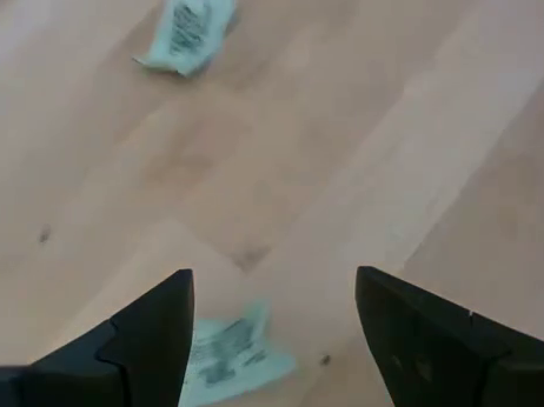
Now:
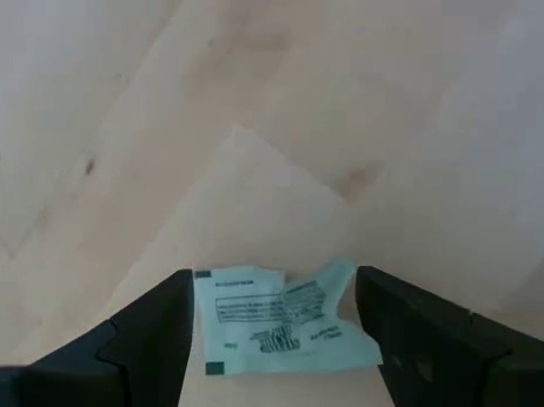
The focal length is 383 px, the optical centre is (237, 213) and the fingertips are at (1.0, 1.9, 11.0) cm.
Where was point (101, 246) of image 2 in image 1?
[43, 303]
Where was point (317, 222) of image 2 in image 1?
[223, 286]
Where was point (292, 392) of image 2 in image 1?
out of view
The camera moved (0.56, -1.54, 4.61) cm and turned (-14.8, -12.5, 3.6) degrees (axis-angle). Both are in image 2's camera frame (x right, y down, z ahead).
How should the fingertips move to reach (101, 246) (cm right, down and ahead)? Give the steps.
Same point in image 1: (43, 303)
Lens distortion: small
Without the rotation = (43, 303) rotated by (14.8, 12.5, -3.6) degrees = (145, 207)
Disparity in x = 145 - 101 = 44 px
Pixels from centre = 145 - 237 = -92 px
Depth = (focal length × move right - pixels from centre × move ahead) / disparity = (383 × 0.56 - (-92) × 4.61) / 44 = (214.48 - (-424.12)) / 44 = 638.6 / 44 = 14.5 cm
Right of the camera = (x - centre x) × depth / focal length = (101 - 237) × 14.5 / 383 = -5.1 cm
Down from the camera = (y - centre y) × depth / focal length = (246 - 213) × 14.5 / 383 = 1.2 cm
From the fingertips = (right, down, depth) - fingertips = (-5.1, 1.2, 14.5) - (1.0, 1.9, 11.0) = (-6.1, -0.7, 3.5) cm
If I closed now, would that point be between the fingertips? no
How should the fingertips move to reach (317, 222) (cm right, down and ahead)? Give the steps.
Same point in image 1: (223, 286)
Lens distortion: small
Without the rotation = (223, 286) rotated by (14.8, 12.5, -3.6) degrees = (309, 184)
Disparity in y = 184 - 222 = -38 px
Pixels from centre = 184 - 213 = -29 px
Depth = (focal length × move down - pixels from centre × move ahead) / disparity = (383 × (-1.54) - (-29) × 4.61) / (-38) = (-589.82 - (-133.69)) / (-38) = -456.13 / (-38) = 12.0 cm
Right of the camera = (x - centre x) × depth / focal length = (317 - 237) × 12.0 / 383 = 2.5 cm
Down from the camera = (y - centre y) × depth / focal length = (222 - 213) × 12.0 / 383 = 0.3 cm
From the fingertips = (right, down, depth) - fingertips = (2.5, 0.3, 12.0) - (1.0, 1.9, 11.0) = (1.5, -1.6, 1.0) cm
If I closed now, would that point be between the fingertips? no
